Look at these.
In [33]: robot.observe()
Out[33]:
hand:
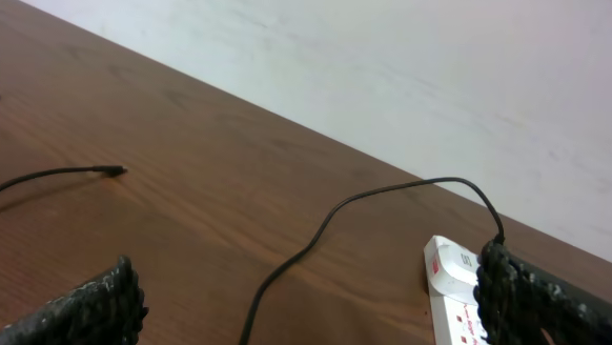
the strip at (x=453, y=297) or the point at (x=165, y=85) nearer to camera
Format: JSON {"value": "strip at (x=453, y=297)"}
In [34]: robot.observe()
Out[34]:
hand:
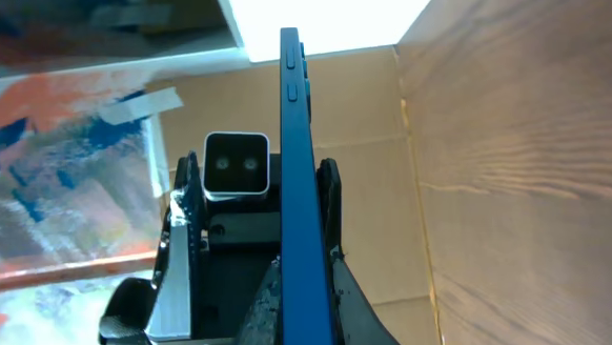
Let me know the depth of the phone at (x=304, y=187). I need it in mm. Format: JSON {"value_mm": 81}
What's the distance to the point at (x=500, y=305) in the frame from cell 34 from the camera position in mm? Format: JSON {"value_mm": 535}
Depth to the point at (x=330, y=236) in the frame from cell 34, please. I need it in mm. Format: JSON {"value_mm": 129}
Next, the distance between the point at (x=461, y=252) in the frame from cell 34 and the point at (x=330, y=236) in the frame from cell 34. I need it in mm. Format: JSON {"value_mm": 597}
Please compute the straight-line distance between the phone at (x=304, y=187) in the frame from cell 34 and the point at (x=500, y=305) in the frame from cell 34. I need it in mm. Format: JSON {"value_mm": 581}
